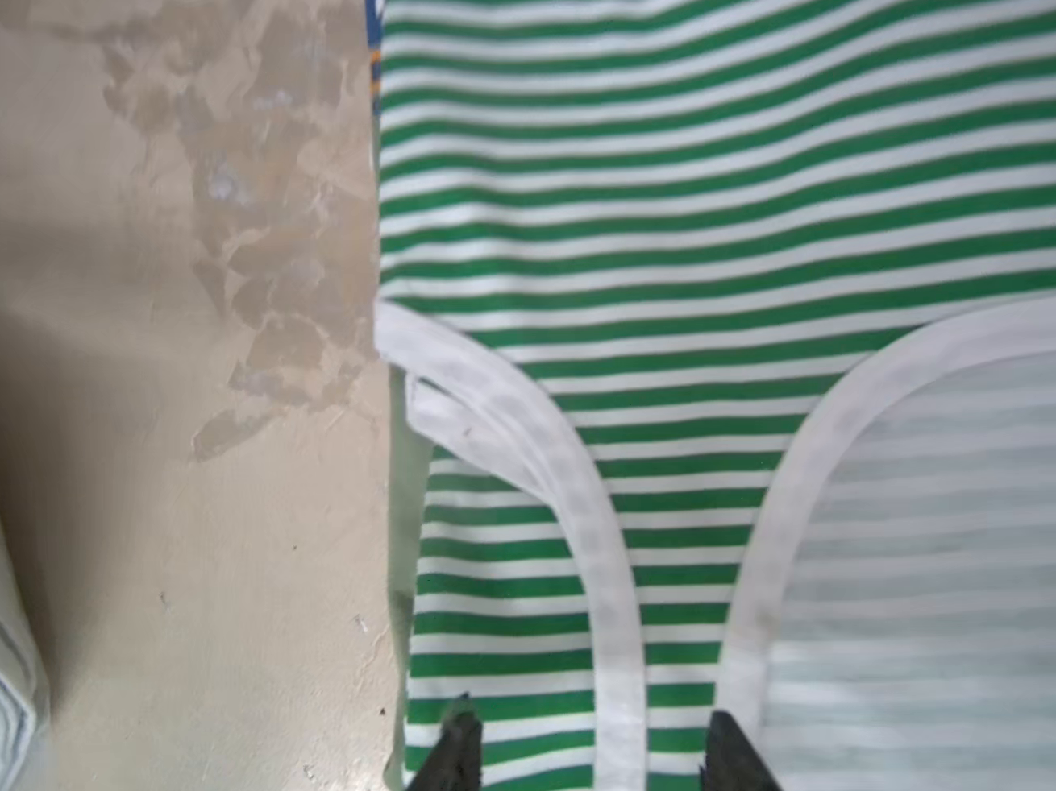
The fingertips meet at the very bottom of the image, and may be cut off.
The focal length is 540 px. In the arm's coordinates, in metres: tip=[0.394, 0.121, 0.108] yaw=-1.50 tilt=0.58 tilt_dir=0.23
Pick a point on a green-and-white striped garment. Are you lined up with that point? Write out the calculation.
Green-and-white striped garment: at (716, 175)
Spot straight below the gripper: (616, 670)
Offset right in the image ≈ 0.028 m
Offset up in the image ≈ 0.129 m
Image right, in the arm's axes = (cos(yaw), sin(yaw)) = (cos(-1.50), sin(-1.50)) = (0.071, -0.997)
Image up, in the arm's axes = (-sin(yaw), cos(yaw)) = (0.997, 0.071)
Move = offset right * image right + offset up * image up = 0.028 * (0.071, -0.997) + 0.129 * (0.997, 0.071) = (0.131, -0.019) m
Target = tip + move = (0.394, 0.121) + (0.131, -0.019) = (0.525, 0.102) m
Distance to move = sqrt(0.131^2 + (-0.019)^2) = 0.132 m
Lined up (within 0.02 m)? 0.132 >= 0.02, so no
